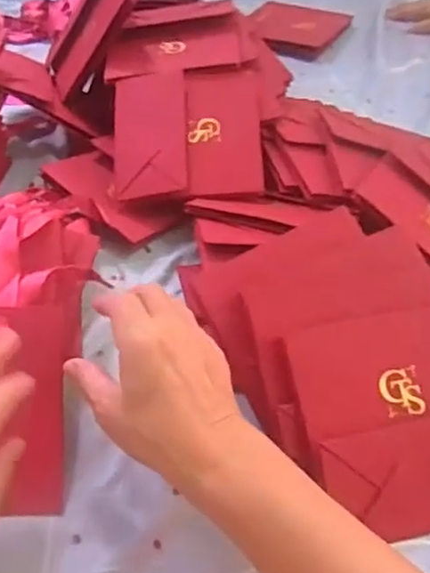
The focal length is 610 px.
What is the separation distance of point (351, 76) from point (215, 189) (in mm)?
386

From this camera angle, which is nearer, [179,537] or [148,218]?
[179,537]

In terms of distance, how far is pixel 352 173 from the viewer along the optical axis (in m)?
0.59

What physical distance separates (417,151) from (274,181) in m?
0.15

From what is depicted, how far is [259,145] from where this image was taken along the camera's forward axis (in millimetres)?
601

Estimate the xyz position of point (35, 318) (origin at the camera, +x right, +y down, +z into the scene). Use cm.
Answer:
(-12.9, 2.3, 41.6)

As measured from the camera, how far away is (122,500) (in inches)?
15.64

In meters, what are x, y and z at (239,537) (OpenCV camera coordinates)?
(0.010, 0.126, 0.312)

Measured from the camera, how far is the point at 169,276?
55.5 cm

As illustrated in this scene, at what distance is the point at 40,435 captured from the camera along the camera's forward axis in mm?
402

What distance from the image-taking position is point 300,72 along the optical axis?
0.89 metres

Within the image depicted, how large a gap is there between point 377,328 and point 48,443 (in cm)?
23.8

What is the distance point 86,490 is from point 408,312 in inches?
9.90

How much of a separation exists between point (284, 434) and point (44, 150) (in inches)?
17.93

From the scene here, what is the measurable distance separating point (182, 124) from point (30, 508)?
38.2 centimetres

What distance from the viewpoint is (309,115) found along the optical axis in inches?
25.75

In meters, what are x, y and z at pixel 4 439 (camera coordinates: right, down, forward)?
(-0.127, 0.092, 0.348)

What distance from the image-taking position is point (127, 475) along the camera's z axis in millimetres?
409

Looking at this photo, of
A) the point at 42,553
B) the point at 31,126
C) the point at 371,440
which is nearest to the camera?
the point at 42,553

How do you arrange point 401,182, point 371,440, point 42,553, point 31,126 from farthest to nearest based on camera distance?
point 31,126 > point 401,182 > point 371,440 > point 42,553

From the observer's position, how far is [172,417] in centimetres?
32.6
